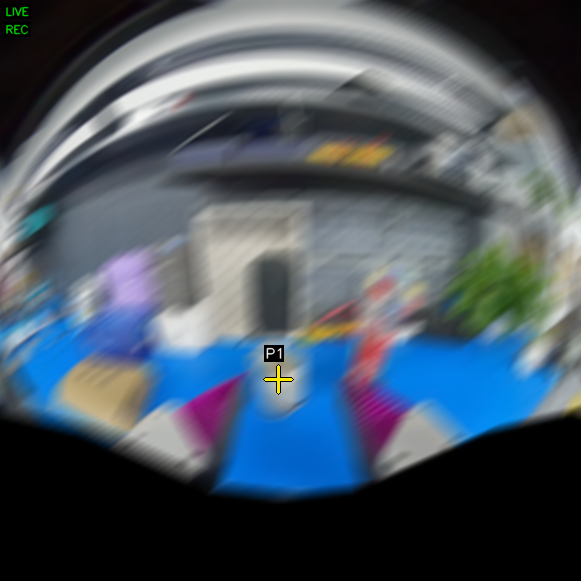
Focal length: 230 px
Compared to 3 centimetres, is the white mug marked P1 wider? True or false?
true
